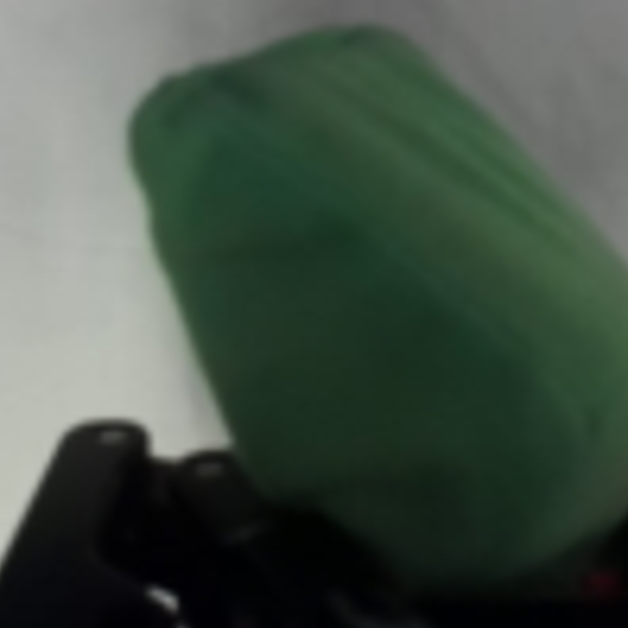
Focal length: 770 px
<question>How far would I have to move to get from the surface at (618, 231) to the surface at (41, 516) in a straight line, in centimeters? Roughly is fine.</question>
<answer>Approximately 18 centimeters.</answer>
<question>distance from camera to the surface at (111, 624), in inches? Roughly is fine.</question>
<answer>The surface at (111, 624) sits about 3 inches away.</answer>
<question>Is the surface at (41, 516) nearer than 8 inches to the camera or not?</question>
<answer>yes</answer>
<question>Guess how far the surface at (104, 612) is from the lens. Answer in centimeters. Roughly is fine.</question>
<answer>It's about 8 centimeters away.</answer>
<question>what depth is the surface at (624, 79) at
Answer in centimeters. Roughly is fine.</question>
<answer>About 21 centimeters from the camera.</answer>
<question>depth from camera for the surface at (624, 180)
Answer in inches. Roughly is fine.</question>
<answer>Around 9 inches.</answer>
